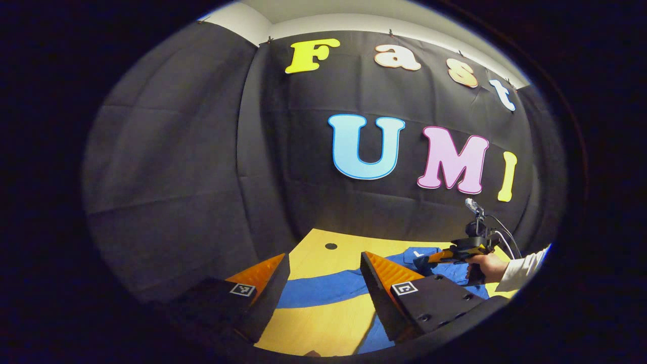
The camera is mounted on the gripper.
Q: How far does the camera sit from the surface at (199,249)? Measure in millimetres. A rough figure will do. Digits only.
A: 501
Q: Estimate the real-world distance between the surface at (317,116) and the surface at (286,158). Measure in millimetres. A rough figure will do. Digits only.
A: 281
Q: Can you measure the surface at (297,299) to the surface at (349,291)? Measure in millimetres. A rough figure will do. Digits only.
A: 160
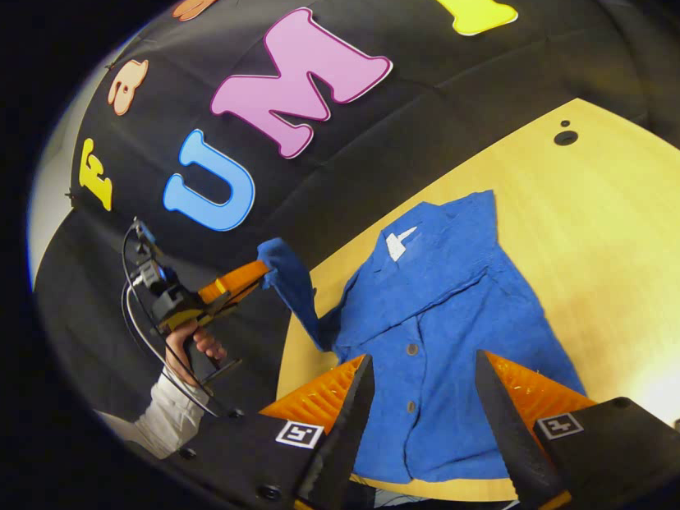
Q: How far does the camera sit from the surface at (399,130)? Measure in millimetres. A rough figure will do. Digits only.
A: 539
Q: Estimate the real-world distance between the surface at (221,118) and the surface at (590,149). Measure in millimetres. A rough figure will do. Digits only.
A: 814
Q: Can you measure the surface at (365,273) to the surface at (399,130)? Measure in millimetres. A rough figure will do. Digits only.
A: 407
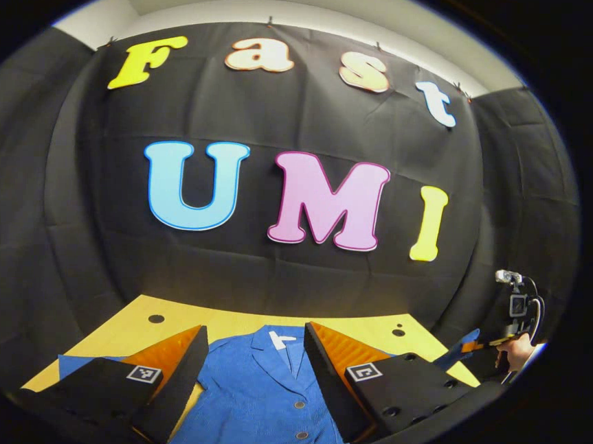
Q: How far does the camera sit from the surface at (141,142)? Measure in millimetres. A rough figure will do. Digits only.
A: 545
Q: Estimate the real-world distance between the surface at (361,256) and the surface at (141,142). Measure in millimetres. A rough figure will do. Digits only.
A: 858
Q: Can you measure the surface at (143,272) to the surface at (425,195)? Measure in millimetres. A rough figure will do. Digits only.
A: 1076
